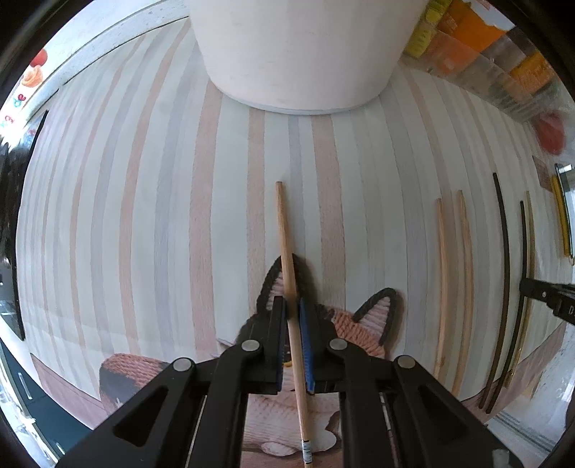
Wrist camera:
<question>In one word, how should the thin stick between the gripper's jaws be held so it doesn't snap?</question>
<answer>Gently</answer>
<question>What's the distance from my viewpoint to the wooden chopstick located at x=288, y=259?</question>
<answer>approximately 0.12 m</answer>
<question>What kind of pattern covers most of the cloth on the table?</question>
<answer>Soft-coloured stripes</answer>
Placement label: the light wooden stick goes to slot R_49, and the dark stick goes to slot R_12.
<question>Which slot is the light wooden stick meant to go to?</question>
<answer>The light wooden stick goes to slot R_49.</answer>
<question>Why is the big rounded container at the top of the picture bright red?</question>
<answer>It isn't red; it's white.</answer>
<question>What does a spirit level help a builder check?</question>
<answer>Whether a surface is level</answer>
